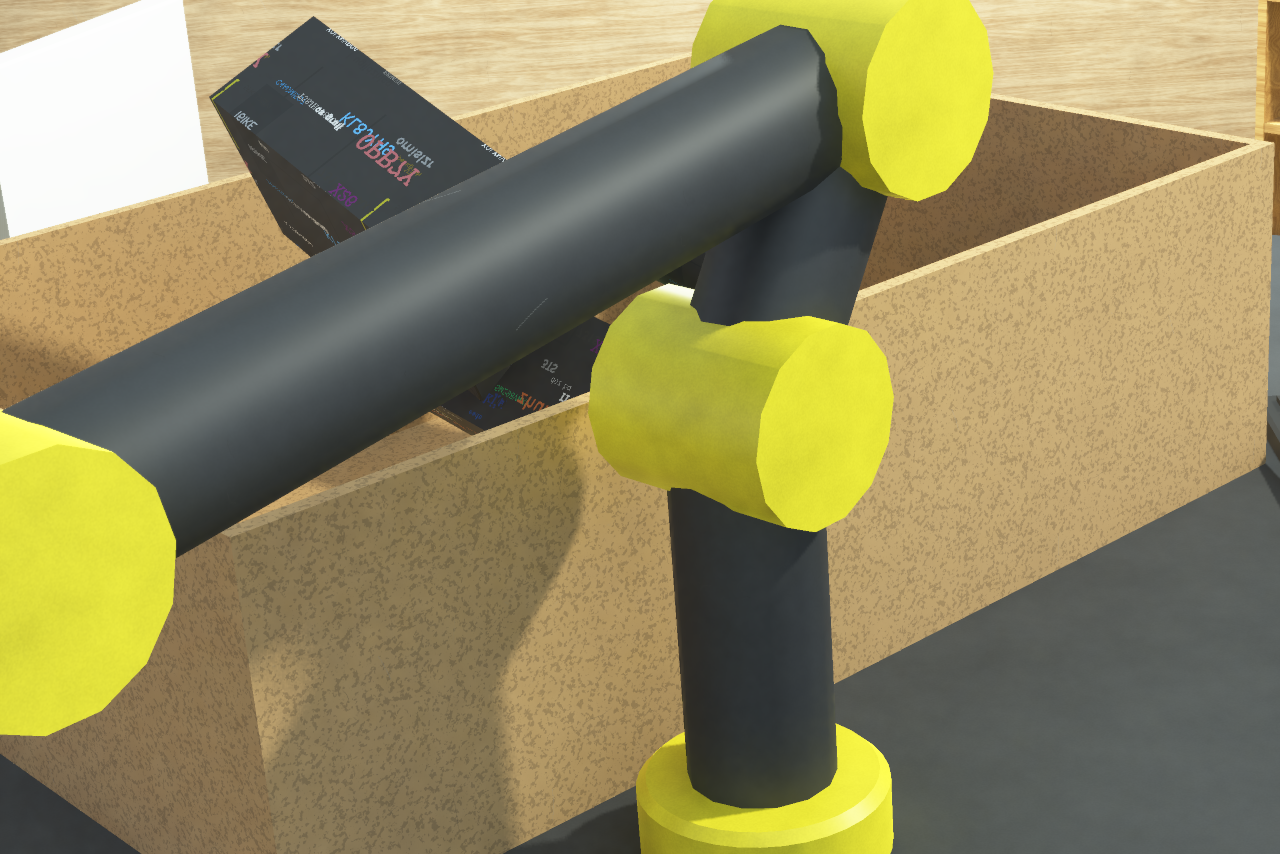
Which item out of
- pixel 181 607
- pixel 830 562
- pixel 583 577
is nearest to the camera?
pixel 181 607

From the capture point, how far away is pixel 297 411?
0.649 metres

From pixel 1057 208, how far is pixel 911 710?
36.8 centimetres

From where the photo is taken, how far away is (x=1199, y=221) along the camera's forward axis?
1.139 metres

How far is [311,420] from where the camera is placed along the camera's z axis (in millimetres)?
652

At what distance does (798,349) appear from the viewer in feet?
2.637

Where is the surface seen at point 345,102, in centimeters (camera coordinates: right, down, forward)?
(-13.1, -14.4, 105.8)

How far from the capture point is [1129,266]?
1111 millimetres

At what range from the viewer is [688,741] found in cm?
89.3

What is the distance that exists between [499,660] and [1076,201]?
1.644ft

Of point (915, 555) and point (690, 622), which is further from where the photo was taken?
point (915, 555)

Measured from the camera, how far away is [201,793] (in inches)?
34.97

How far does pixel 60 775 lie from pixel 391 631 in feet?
0.678

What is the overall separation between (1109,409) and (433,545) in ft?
1.300

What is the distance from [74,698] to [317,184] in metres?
0.471

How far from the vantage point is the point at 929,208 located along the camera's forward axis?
4.410 ft

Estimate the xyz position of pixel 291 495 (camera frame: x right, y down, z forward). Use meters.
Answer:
(-0.186, 0.037, 1.273)

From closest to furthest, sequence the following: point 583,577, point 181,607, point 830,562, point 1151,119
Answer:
point 181,607
point 583,577
point 830,562
point 1151,119

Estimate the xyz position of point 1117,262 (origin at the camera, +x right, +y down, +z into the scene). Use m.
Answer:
(0.221, -0.076, 1.104)

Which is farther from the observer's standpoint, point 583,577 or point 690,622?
point 583,577

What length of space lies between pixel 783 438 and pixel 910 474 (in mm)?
243

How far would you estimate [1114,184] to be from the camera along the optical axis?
123.8 cm
